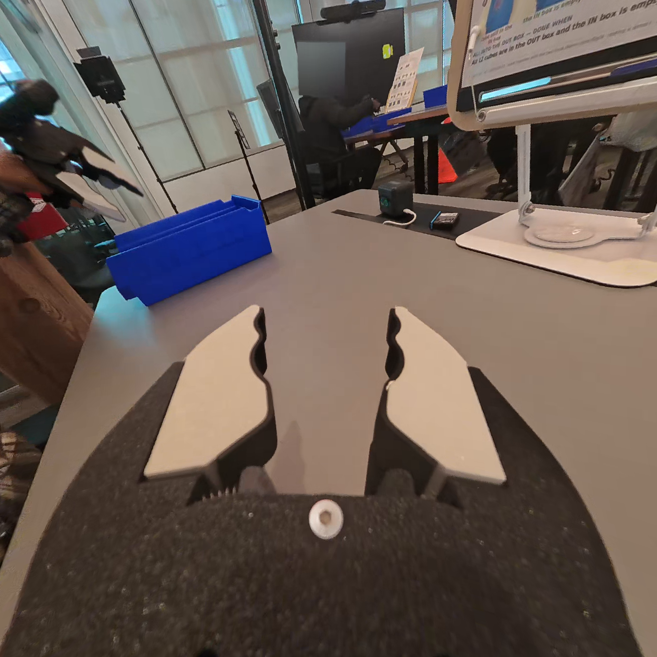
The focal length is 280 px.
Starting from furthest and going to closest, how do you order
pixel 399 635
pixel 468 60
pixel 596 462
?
pixel 468 60 > pixel 596 462 > pixel 399 635

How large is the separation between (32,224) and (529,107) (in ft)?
2.998

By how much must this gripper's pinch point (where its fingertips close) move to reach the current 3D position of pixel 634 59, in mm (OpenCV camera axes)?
(254, -214, 85)

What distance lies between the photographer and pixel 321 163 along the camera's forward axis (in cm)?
229.9

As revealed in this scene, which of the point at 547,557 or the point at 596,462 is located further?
the point at 596,462

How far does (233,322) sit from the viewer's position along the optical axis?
110 mm

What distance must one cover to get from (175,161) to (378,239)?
5062 mm

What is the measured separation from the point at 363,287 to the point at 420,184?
2.593 metres

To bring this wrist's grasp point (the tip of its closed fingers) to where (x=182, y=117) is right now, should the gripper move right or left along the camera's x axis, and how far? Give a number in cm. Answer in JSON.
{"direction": "left", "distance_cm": 215.1}

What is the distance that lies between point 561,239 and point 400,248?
0.208 metres

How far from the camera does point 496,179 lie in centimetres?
304.6

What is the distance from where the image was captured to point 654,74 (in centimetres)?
22.4

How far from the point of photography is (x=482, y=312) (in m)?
0.292

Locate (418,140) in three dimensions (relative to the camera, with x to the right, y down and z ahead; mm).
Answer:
(750, -1564, 2293)

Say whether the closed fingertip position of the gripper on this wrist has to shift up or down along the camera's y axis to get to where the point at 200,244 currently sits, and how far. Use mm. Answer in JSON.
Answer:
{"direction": "up", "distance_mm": 144}

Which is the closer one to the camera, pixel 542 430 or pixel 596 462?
pixel 596 462

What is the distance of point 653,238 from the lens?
0.317 meters

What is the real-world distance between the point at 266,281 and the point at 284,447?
322 mm

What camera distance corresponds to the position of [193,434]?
6.7 centimetres

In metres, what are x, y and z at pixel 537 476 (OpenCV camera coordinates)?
(0.046, 0.032, 0.061)

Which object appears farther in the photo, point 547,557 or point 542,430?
point 542,430

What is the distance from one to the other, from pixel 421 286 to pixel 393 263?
0.274ft

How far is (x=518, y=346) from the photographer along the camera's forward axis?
0.807 ft

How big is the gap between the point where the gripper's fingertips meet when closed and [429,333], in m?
0.055

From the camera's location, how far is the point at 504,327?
0.267 m

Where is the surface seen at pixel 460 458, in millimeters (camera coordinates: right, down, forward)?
(30, 30, 64)

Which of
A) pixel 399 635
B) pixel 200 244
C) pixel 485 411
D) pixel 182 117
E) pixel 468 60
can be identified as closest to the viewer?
pixel 399 635
